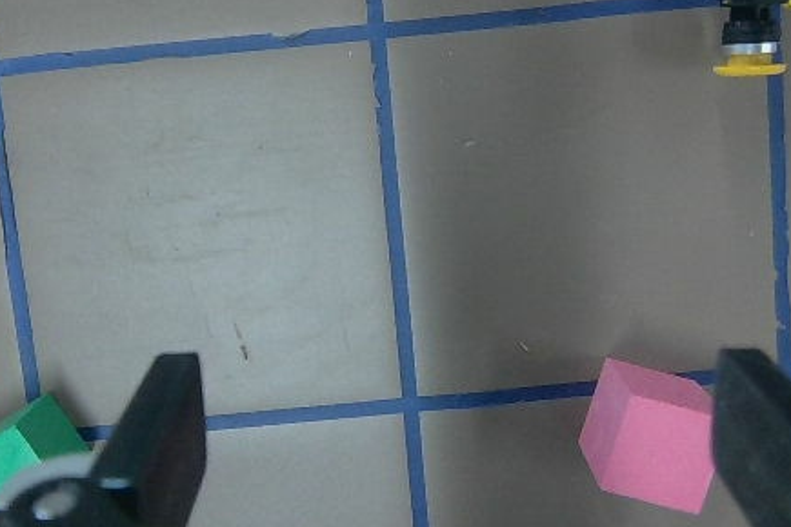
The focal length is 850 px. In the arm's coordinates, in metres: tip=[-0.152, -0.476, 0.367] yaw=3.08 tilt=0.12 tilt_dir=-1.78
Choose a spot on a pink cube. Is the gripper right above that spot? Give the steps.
Pink cube: at (646, 426)
Spot straight below the gripper: (420, 169)
Error right in the picture ~ 0.121 m
Error up in the picture ~ -0.139 m
Picture right, in the arm's axes = (cos(yaw), sin(yaw)) = (cos(3.08), sin(3.08)) = (-0.998, 0.062)
Picture up, in the arm's axes = (-sin(yaw), cos(yaw)) = (-0.062, -0.998)
Move = error right * picture right + error up * picture up = 0.121 * (-0.998, 0.062) + (-0.139) * (-0.062, -0.998) = (-0.112, 0.146) m
Target = tip + move = (-0.152, -0.476) + (-0.112, 0.146) = (-0.264, -0.330) m
Length of the move = sqrt((-0.112)**2 + 0.146**2) = 0.184 m
Lined up (within 0.02 m)? 0.184 >= 0.02, so no
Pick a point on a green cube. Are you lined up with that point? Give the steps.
Green cube: at (37, 435)
Spot straight below the gripper: (420, 169)
Error right in the picture ~ -0.231 m
Error up in the picture ~ -0.152 m
Picture right, in the arm's axes = (cos(yaw), sin(yaw)) = (cos(3.08), sin(3.08)) = (-0.998, 0.062)
Picture up, in the arm's axes = (-sin(yaw), cos(yaw)) = (-0.062, -0.998)
Move = error right * picture right + error up * picture up = -0.231 * (-0.998, 0.062) + (-0.152) * (-0.062, -0.998) = (0.240, 0.137) m
Target = tip + move = (-0.152, -0.476) + (0.240, 0.137) = (0.088, -0.339) m
Length of the move = sqrt(0.240**2 + 0.137**2) = 0.276 m
Lined up (within 0.02 m)? 0.276 >= 0.02, so no
